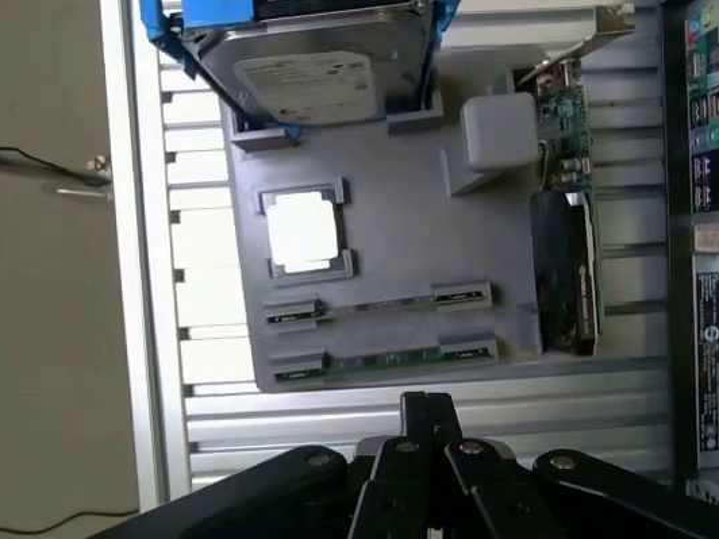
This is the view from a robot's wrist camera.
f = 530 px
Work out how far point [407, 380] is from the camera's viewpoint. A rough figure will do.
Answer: 0.36 metres.
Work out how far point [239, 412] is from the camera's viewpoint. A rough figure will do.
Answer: 0.37 metres.
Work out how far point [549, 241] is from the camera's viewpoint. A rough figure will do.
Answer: 0.30 metres.
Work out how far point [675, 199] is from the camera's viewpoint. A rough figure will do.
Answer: 0.33 metres.
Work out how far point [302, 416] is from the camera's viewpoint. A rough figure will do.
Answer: 0.37 metres.
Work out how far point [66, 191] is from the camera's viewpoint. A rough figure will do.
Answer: 1.26 metres.
